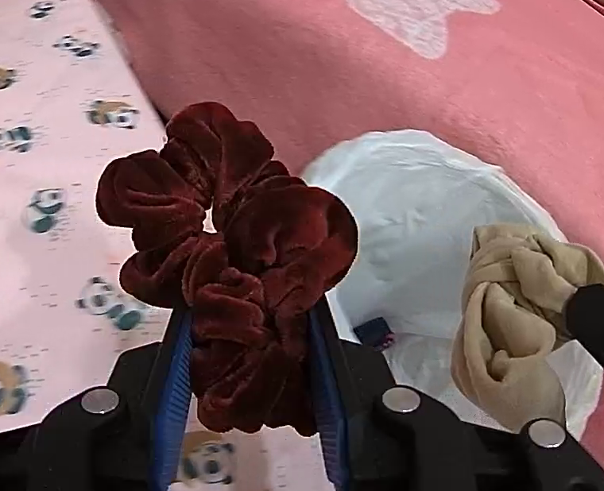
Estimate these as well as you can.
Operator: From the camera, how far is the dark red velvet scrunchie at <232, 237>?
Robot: 11.6 centimeters.
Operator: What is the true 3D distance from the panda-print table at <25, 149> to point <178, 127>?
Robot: 20.6 centimeters.
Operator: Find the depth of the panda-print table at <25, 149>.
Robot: 27.3 centimeters.
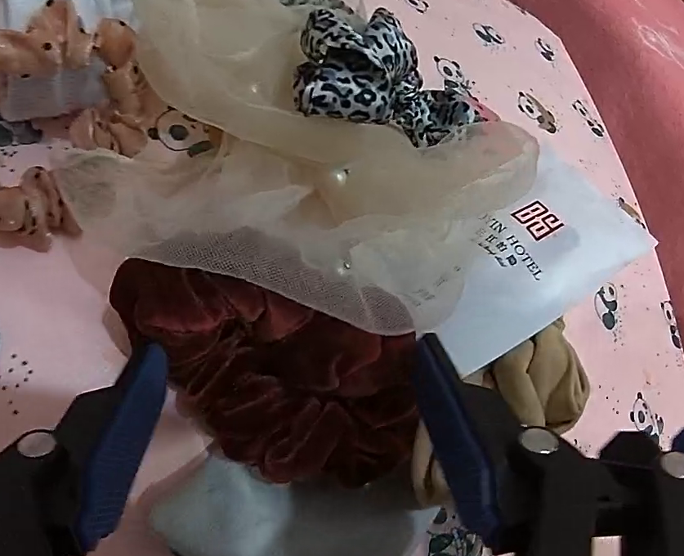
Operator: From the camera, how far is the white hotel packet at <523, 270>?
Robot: 16.3 centimeters.
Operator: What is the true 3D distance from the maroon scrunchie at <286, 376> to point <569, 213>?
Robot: 12.1 centimeters.
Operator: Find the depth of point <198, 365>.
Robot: 12.6 centimeters.
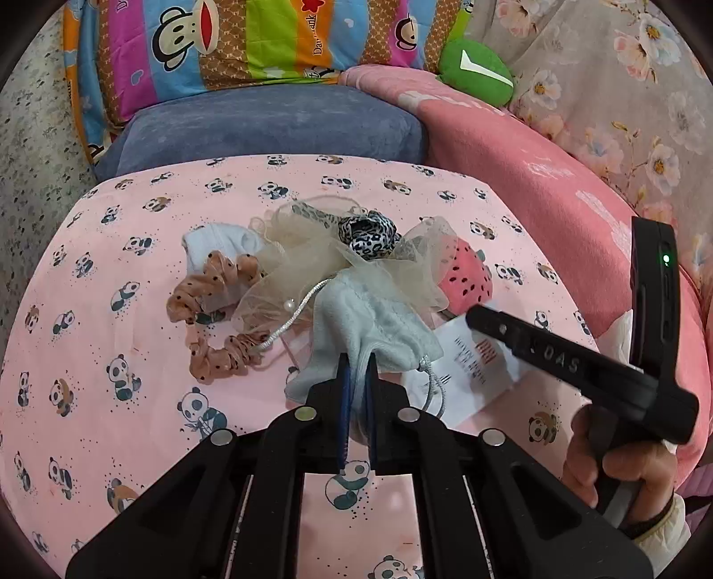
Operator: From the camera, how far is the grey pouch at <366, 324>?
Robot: 12.9 centimeters.
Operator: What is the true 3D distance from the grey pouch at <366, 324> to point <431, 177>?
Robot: 31.8 centimeters.
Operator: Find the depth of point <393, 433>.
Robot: 7.3 centimeters.
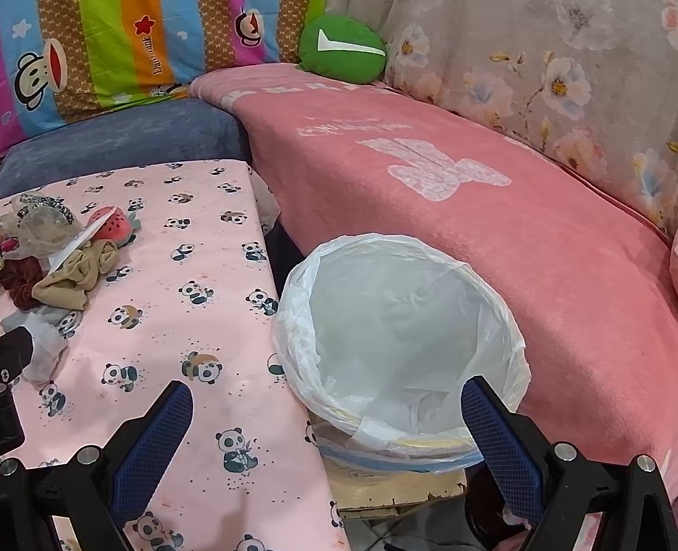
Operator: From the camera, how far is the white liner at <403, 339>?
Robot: 47.5 centimeters.
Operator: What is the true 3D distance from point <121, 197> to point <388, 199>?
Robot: 41.2 centimeters.
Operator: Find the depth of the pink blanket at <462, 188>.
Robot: 51.2 centimeters.
